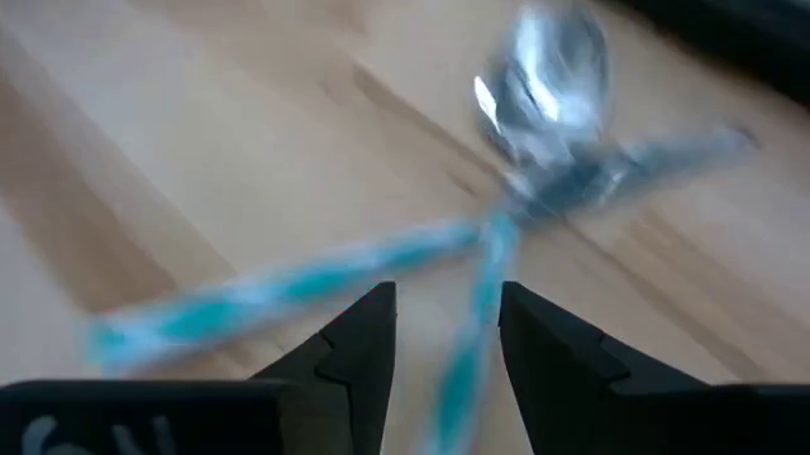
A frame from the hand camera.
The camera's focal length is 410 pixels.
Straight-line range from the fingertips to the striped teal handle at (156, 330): nine centimetres.
